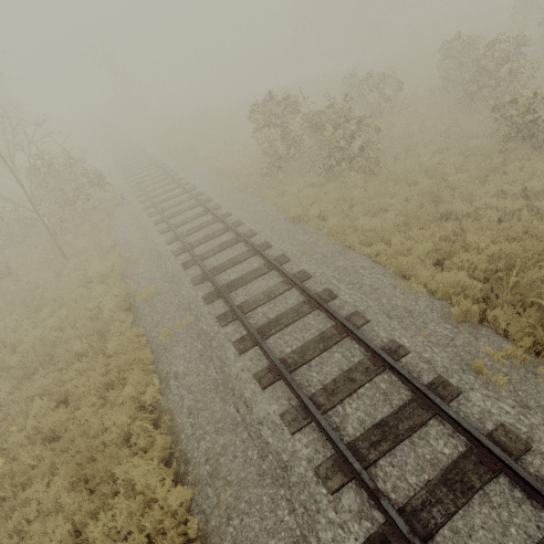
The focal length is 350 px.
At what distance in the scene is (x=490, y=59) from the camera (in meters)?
14.9

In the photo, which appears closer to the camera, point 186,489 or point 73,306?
point 186,489

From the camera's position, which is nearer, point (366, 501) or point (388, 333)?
point (366, 501)

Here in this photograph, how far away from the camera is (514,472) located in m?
4.34

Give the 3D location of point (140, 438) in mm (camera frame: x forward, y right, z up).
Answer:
(6748, -2459, -3112)

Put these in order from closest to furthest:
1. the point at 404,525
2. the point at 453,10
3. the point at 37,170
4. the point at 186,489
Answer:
the point at 404,525, the point at 186,489, the point at 37,170, the point at 453,10

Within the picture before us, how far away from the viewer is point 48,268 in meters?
13.4

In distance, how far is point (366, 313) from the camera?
7280 millimetres

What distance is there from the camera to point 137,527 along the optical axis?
561cm

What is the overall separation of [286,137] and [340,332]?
10.6 meters

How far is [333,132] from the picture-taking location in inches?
507

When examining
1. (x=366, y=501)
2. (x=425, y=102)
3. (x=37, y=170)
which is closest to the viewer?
(x=366, y=501)

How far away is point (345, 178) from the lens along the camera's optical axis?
1344cm

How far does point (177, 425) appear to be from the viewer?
6.63 metres

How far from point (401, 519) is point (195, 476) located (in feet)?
10.5

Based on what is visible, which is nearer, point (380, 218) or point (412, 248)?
point (412, 248)

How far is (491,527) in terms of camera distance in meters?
4.14

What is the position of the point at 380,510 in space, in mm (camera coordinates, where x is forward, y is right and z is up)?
(4485, 1360, -2968)

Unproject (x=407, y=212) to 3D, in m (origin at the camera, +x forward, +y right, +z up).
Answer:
(10.09, 3.89, 1.71)

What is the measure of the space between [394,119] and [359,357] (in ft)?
49.5
